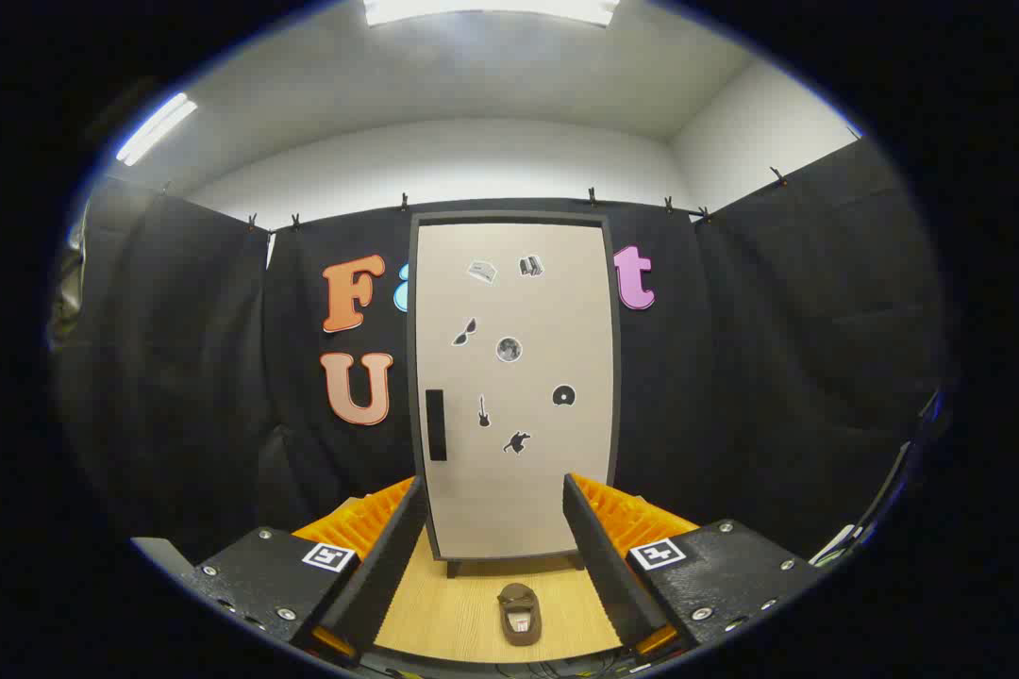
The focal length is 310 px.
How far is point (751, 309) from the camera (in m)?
0.849
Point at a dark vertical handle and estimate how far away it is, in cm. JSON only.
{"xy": [436, 424], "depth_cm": 50.0}
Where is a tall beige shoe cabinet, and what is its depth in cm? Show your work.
Position in the image: (515, 387)
Edges: (417, 387), (614, 385)
Size in pixels = sqrt((614 - 417)^2 + (387 - 385)^2) = 197 px
True size: about 33.8 cm
Depth = focal length * true size / size in pixels = 310 * 33.8 / 197 = 53.2 cm
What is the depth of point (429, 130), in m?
1.194
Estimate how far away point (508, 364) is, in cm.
51.0
